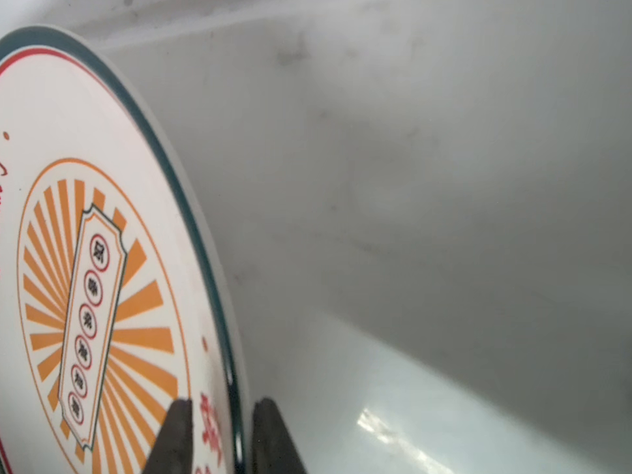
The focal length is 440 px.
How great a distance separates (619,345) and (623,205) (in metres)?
0.024

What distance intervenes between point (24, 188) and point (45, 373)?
69 mm

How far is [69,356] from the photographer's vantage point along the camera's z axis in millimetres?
150

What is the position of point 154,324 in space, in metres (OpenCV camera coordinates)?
(-0.046, 0.023, 0.122)

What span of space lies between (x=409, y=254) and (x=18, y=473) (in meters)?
0.195

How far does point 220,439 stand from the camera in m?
0.104

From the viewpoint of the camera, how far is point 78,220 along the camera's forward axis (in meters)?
0.129

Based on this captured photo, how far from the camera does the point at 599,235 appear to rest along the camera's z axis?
91 mm

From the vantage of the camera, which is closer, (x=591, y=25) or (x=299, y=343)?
(x=591, y=25)

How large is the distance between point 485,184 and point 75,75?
0.104 meters

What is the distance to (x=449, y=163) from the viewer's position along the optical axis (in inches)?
3.81

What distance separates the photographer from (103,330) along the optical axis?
0.448ft

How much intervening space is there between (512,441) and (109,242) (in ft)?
0.355

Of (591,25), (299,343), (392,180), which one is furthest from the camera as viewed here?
(299,343)

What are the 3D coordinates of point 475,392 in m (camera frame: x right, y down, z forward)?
(0.032, 0.030, 0.110)

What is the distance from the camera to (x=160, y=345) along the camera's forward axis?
0.123 meters

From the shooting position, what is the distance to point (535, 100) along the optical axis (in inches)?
3.44

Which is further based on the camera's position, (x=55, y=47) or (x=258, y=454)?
(x=55, y=47)

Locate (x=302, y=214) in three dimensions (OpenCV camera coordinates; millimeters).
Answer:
(-4, -6, 117)

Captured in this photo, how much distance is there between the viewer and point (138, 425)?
5.43 inches

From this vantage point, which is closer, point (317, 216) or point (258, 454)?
point (258, 454)

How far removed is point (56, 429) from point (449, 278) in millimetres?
158

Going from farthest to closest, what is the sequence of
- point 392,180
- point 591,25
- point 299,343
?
1. point 299,343
2. point 392,180
3. point 591,25
